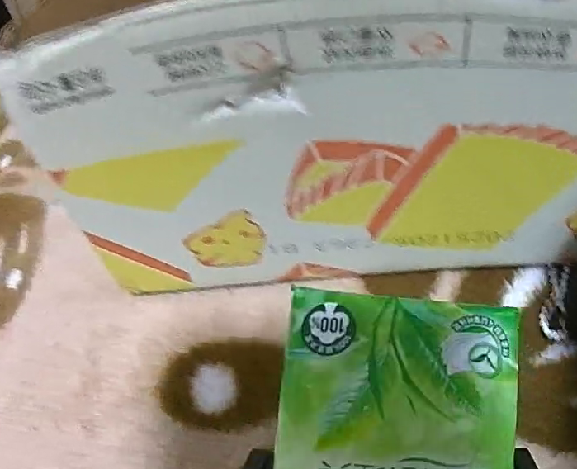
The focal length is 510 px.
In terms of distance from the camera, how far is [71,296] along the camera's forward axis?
0.702 feet

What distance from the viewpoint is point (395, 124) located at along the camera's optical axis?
12.6 cm

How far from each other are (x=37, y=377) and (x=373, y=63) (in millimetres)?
177

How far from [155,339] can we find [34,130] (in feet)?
0.302

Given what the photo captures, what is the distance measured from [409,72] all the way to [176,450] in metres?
0.136

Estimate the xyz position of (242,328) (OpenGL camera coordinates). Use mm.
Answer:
(-17, -33, -180)

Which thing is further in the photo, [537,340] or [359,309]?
[537,340]

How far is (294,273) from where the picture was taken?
0.180 m

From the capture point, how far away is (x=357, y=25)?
104 millimetres

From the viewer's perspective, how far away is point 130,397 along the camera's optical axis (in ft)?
0.571

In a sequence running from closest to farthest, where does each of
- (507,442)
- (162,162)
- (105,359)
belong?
1. (507,442)
2. (162,162)
3. (105,359)

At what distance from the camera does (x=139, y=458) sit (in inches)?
6.29

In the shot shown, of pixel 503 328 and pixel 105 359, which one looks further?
pixel 105 359

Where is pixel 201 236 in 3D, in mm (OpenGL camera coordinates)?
(-29, 0, -165)

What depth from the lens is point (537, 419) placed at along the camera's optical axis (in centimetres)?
14.5

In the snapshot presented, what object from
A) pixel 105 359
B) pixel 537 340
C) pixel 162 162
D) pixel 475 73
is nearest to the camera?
pixel 475 73

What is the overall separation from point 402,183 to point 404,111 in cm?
2.7

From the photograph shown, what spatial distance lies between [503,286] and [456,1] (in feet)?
0.373

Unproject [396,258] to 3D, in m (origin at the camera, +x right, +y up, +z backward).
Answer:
(0.037, -0.008, -0.172)

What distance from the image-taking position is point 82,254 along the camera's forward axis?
0.229 m

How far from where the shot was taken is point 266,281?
18.5cm
